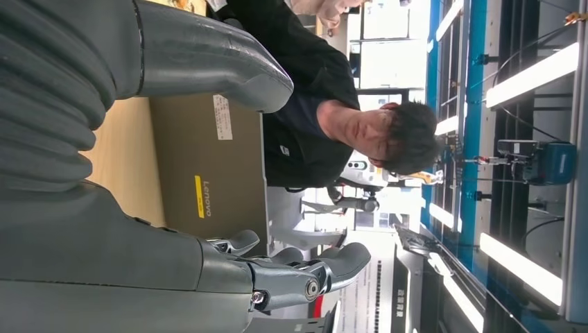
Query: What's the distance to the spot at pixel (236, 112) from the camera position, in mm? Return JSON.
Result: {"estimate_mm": 503}
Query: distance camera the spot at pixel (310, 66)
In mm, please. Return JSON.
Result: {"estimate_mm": 871}
